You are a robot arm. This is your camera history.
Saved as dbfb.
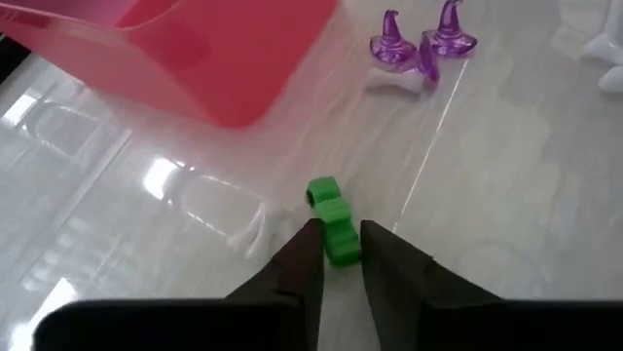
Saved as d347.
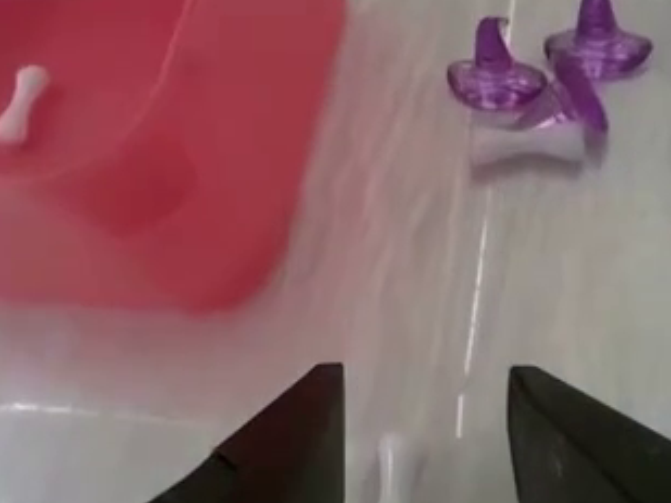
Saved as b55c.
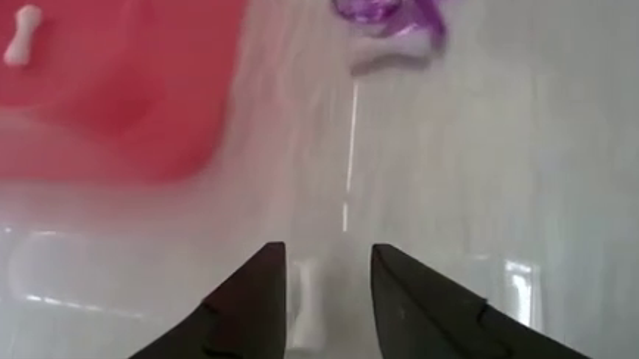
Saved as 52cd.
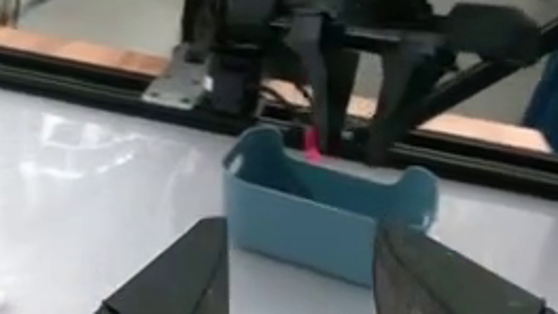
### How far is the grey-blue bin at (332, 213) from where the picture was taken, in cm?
46.3 cm

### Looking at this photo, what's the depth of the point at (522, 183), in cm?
67.3 cm

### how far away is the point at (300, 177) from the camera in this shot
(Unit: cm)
56.5 cm

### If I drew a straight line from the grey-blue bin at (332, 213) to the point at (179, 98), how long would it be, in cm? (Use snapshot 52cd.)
27.2 cm

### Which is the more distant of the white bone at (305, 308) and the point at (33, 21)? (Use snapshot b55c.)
the point at (33, 21)

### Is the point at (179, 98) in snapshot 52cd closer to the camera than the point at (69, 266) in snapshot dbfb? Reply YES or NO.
NO

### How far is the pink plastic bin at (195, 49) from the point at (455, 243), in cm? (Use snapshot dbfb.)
10.9 cm

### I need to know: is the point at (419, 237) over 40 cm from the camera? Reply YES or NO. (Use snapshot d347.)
NO

